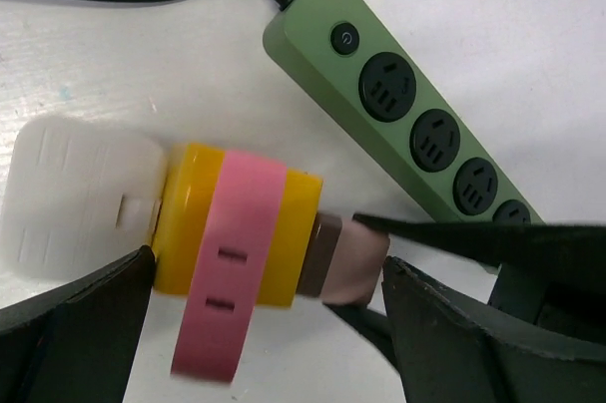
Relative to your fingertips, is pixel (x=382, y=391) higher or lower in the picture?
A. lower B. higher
A. lower
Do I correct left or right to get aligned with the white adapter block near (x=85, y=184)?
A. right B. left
B. left
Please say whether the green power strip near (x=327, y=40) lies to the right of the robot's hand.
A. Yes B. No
A. Yes
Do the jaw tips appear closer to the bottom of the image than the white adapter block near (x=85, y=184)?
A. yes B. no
A. yes
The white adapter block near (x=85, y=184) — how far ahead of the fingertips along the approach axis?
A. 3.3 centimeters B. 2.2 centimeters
A. 3.3 centimeters
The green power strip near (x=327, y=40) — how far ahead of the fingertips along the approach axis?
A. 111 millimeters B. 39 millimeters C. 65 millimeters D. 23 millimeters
A. 111 millimeters
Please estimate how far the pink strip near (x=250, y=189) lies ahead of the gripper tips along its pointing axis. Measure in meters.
0.008 meters
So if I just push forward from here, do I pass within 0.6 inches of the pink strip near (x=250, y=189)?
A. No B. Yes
A. No
